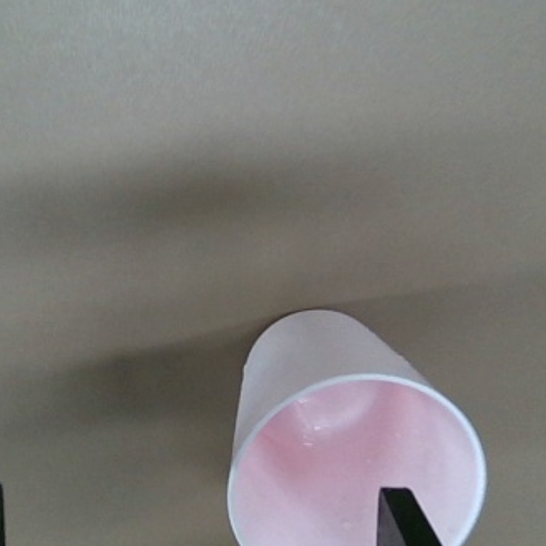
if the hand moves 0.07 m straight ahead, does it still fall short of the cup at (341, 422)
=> Yes
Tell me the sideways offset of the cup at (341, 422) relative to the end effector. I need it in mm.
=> Around 54 mm right.
